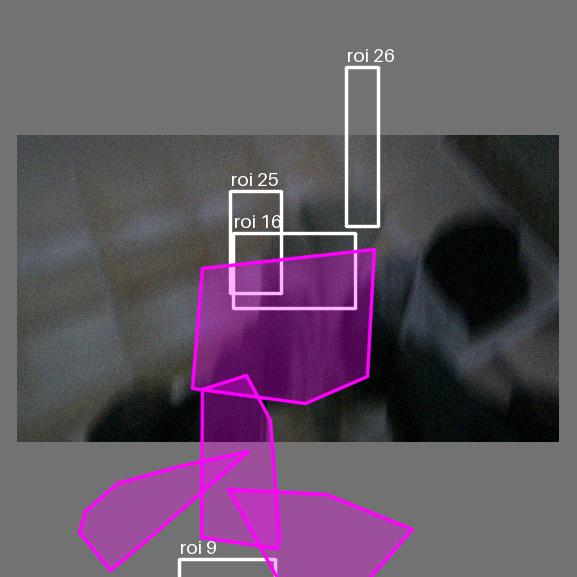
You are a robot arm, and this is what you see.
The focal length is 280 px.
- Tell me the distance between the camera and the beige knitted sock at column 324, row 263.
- 8.8cm
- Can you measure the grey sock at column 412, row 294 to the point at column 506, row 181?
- 16.6cm
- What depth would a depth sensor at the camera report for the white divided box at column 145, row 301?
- 18.2cm
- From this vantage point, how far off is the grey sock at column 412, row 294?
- 14.4cm
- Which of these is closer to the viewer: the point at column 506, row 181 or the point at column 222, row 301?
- The point at column 222, row 301
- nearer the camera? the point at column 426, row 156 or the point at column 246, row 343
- The point at column 246, row 343
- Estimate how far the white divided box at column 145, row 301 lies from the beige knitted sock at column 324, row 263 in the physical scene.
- 14.2cm
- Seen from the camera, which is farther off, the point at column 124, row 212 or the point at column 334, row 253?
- The point at column 124, row 212
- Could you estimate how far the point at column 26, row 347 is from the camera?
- 15.9cm
